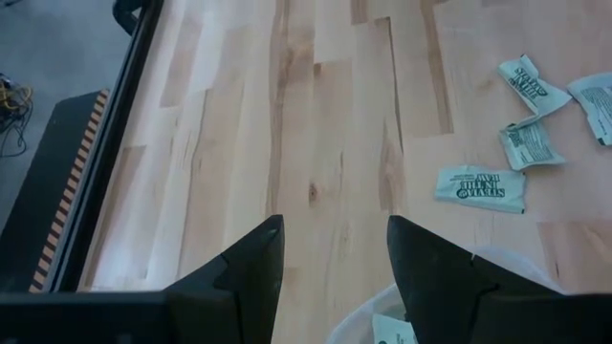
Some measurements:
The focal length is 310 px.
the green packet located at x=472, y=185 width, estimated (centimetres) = 3.1
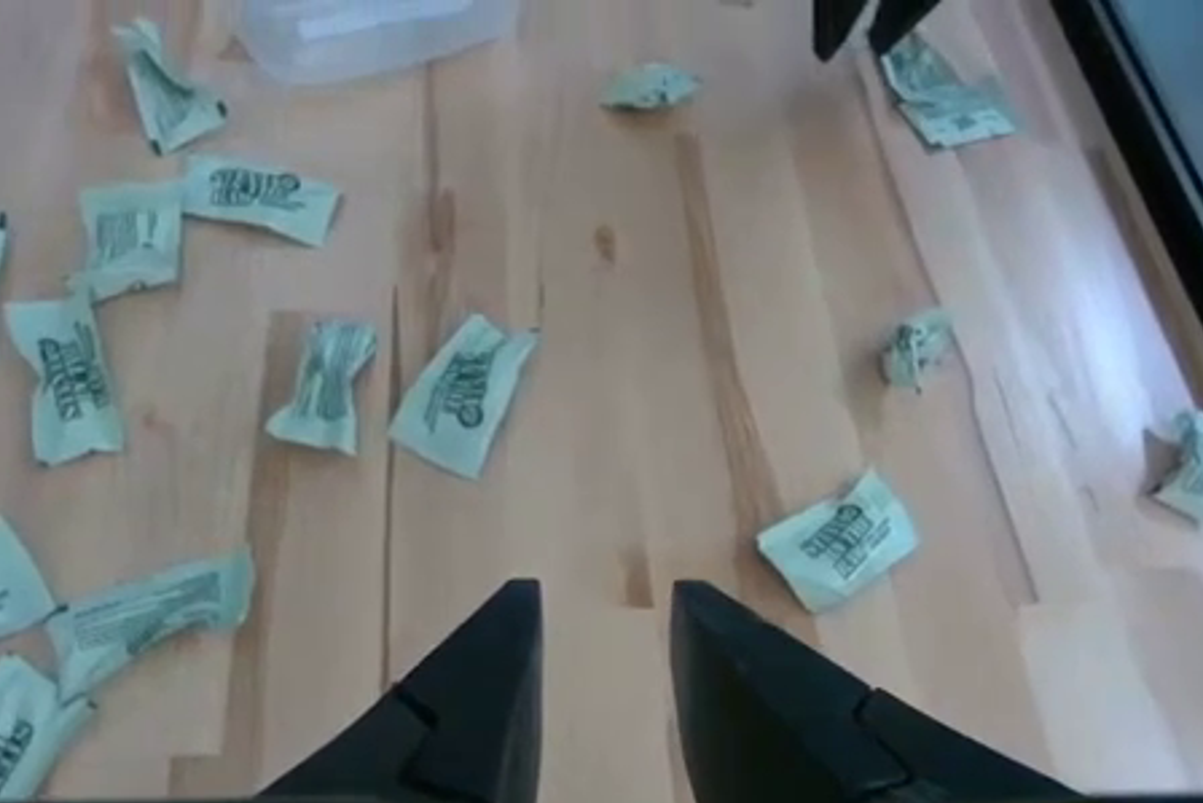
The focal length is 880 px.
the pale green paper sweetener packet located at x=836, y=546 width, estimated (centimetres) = 3.2
